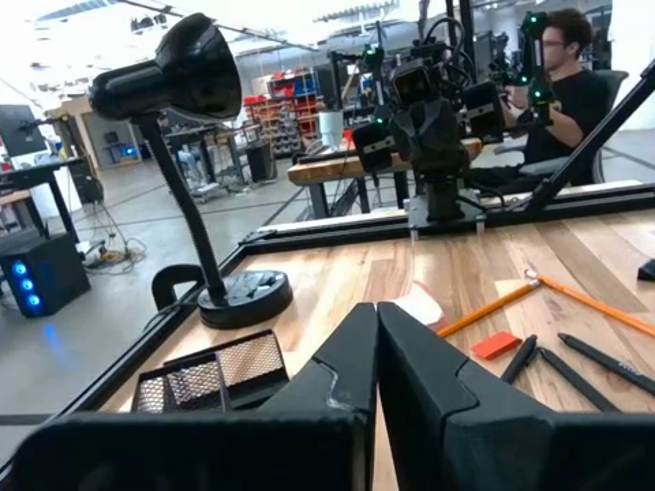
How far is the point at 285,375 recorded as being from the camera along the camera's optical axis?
42.5 cm

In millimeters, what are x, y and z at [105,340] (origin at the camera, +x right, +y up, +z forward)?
(-1335, -572, 2693)

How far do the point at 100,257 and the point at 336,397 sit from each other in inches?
184.82

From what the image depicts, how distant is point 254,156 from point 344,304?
5.66m

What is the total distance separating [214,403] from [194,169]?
608.4 centimetres

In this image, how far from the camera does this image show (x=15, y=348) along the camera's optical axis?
2800 millimetres

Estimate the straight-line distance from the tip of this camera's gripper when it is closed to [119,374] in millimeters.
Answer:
463

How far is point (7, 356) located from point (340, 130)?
7.937ft

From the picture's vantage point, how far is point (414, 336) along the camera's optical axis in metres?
0.08

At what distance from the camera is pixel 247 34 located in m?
5.19

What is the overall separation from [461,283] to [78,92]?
5.91 m

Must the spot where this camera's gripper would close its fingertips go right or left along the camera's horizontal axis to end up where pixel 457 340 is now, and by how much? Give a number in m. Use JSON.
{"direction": "right", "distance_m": 0.117}

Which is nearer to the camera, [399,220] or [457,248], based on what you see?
[457,248]

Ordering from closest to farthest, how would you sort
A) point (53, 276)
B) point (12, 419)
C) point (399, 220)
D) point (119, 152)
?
point (399, 220) < point (12, 419) < point (53, 276) < point (119, 152)

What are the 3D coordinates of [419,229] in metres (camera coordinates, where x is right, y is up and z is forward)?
(0.154, 0.026, 0.730)

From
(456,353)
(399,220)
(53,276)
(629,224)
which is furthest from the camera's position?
(53,276)

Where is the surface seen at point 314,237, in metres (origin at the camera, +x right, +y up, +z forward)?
(-0.022, 0.014, 0.803)

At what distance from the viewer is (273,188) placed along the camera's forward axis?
5.92 m

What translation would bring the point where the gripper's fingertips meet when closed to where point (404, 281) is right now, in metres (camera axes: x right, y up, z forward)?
(0.090, -0.029, 0.483)

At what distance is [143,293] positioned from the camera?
130.55 inches

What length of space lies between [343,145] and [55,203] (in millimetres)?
3330

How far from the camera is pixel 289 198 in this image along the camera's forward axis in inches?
206.74

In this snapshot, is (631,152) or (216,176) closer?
(631,152)

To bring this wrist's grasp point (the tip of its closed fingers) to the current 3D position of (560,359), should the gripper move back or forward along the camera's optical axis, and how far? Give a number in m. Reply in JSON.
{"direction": "forward", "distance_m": 0.268}

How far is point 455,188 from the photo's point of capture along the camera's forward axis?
72.7 centimetres

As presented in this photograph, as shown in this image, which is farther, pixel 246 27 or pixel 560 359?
pixel 246 27

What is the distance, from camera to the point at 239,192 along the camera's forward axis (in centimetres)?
607.4
